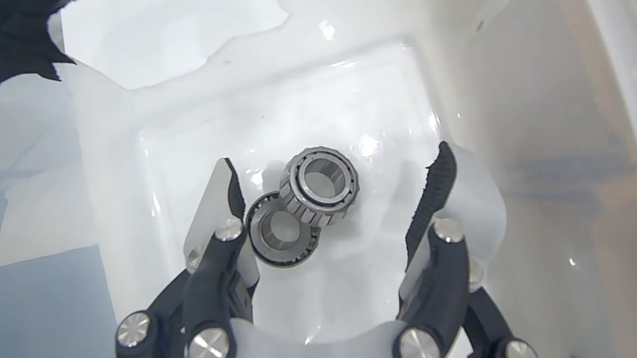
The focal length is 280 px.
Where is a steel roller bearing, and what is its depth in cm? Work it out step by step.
Position in the image: (319, 185)
Edges: (297, 218), (340, 153)
Apparent span = √((340 - 297)² + (218 - 153)²) = 78 px
Real span ≈ 3.6 cm
Depth = focal length × real span / apparent span = 280 × 3.6 / 78 = 12.9 cm
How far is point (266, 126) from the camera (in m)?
0.156
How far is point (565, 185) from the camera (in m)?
0.079
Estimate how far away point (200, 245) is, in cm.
8.6
